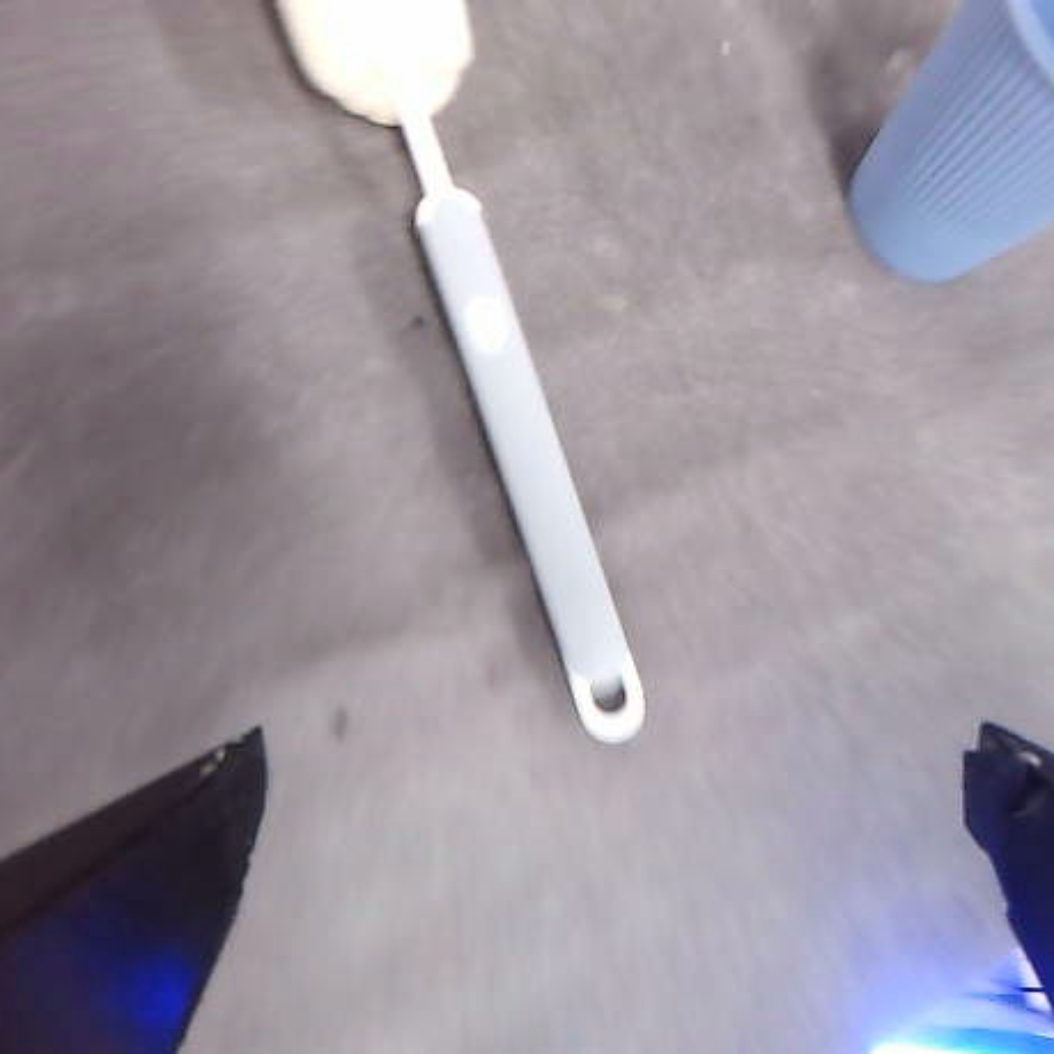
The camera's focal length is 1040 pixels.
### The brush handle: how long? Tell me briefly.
Approximately 6.8 inches.

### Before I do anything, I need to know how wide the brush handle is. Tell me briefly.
0.8 inches wide.

